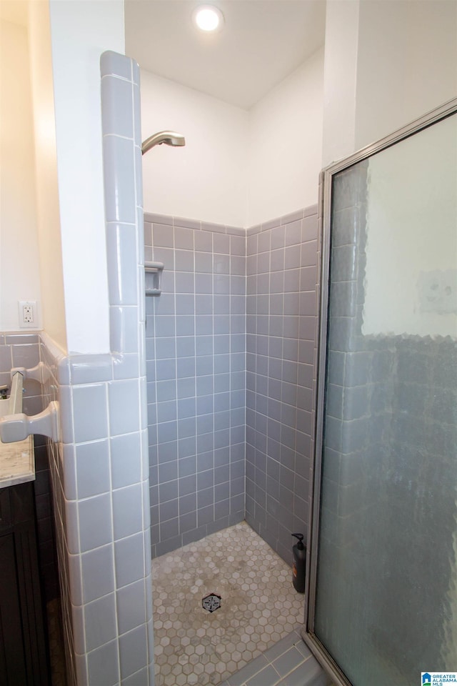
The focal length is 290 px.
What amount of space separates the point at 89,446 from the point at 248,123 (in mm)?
1943

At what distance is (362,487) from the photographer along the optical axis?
100 cm

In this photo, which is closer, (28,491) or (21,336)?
(28,491)

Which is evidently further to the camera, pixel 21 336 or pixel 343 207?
pixel 21 336

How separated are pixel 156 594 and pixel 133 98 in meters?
1.91

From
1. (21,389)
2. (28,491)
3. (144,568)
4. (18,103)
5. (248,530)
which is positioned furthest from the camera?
(248,530)

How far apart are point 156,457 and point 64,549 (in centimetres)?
88

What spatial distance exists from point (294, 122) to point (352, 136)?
0.57 meters

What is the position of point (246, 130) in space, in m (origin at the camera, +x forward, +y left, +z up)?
(1.75, -0.11, 1.26)

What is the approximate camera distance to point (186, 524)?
172 cm

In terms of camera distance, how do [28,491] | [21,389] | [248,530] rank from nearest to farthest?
[28,491]
[21,389]
[248,530]

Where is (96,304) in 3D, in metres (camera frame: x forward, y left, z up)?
(0.60, 0.27, 0.08)

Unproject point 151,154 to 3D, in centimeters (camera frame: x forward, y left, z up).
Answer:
(148, 39, 95)

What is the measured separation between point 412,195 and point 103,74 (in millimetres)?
816

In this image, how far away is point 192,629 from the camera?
1270 millimetres

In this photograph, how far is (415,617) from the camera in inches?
33.9

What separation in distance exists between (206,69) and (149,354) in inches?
55.9

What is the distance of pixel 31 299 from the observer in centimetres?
129

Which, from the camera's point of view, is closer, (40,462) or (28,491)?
(28,491)

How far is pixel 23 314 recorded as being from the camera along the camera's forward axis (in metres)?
1.28

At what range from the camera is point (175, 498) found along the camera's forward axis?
1667 mm

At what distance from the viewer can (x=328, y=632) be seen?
3.66ft

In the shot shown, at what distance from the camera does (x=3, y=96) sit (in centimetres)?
118
